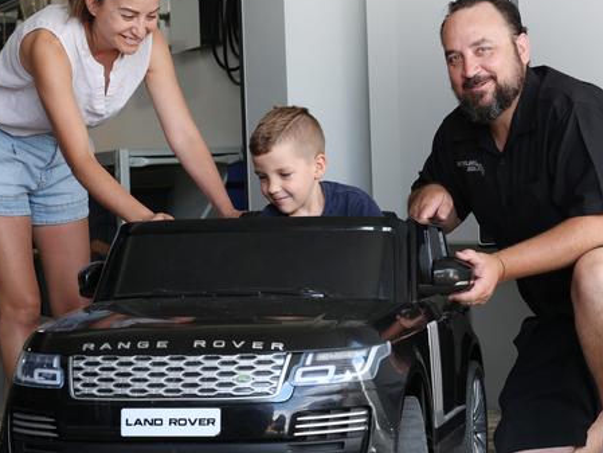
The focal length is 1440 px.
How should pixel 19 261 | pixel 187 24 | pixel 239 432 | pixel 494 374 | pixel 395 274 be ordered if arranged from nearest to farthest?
pixel 239 432
pixel 395 274
pixel 19 261
pixel 494 374
pixel 187 24

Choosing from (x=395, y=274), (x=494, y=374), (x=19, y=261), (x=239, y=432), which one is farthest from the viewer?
(x=494, y=374)

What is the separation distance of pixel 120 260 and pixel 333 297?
1.98 feet

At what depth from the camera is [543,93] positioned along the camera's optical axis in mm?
3889

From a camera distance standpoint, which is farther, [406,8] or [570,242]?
[406,8]

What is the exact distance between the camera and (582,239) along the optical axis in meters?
3.65

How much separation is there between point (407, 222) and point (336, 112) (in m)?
2.70

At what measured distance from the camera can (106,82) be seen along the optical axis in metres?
4.19

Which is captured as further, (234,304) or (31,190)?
(31,190)

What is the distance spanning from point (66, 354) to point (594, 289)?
134 centimetres

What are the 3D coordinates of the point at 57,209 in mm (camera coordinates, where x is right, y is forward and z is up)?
(-731, 4291, 52)

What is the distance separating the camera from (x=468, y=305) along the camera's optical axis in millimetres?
4051

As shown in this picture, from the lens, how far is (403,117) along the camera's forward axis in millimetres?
5847

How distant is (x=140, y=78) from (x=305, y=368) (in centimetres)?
160

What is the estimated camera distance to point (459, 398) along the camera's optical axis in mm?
3723

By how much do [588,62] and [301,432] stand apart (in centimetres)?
247

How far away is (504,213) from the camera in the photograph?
13.2 feet

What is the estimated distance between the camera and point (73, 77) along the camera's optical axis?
13.4 ft

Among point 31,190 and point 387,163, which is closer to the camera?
point 31,190

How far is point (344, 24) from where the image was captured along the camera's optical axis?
6287 millimetres

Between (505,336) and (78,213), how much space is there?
1969 mm

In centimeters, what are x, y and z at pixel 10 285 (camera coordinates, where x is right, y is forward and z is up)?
(-85, 420, -17)

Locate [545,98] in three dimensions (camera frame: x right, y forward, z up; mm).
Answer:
(657, 3871, 343)
